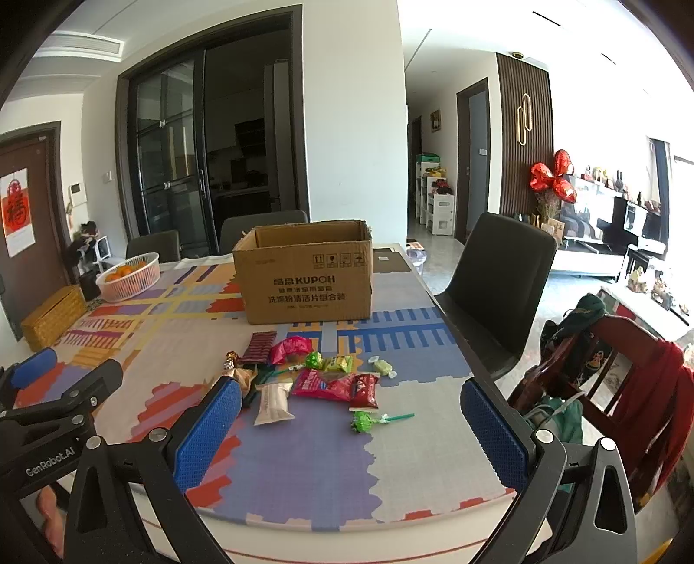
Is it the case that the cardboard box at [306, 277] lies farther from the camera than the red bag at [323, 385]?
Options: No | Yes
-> Yes
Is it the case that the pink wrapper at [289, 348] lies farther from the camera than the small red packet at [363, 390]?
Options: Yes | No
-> Yes
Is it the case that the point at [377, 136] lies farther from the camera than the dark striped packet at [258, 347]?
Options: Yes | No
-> Yes
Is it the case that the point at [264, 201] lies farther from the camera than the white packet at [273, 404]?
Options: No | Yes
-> Yes
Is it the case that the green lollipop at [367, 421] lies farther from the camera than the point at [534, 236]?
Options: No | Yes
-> No
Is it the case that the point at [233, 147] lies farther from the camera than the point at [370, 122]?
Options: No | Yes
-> Yes
